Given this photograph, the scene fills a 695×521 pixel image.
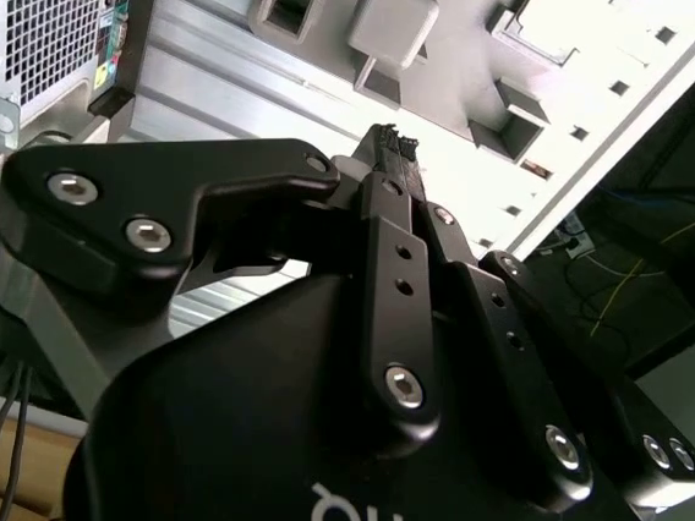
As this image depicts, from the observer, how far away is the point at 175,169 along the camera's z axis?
0.09m

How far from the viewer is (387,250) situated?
0.322ft

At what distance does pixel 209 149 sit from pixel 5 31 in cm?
15.9

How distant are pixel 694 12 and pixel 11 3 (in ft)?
1.24

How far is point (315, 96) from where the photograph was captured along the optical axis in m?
0.35

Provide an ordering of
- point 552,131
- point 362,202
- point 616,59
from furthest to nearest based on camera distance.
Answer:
point 552,131
point 616,59
point 362,202

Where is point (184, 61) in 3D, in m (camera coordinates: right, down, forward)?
(-0.116, -0.141, 0.340)

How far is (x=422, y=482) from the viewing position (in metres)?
0.07

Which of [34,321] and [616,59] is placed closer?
[34,321]

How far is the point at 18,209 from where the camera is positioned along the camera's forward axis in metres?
0.07

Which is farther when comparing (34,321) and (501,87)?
(501,87)

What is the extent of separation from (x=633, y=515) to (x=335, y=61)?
12.32 inches

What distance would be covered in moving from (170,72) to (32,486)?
110.4 centimetres

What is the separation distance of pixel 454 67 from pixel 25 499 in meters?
1.31

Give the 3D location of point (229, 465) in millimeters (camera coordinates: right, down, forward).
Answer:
(-14, 24, 58)

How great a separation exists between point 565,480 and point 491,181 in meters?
0.35

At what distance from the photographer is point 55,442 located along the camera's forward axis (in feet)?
3.13

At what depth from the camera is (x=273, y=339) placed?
0.250ft

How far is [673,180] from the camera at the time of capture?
1.27 m

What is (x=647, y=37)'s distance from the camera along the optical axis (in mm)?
314

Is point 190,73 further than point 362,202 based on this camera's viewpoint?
Yes

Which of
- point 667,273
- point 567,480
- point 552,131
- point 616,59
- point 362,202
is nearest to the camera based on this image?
point 567,480

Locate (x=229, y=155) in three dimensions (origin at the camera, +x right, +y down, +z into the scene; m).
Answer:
(-0.025, -0.022, 0.102)
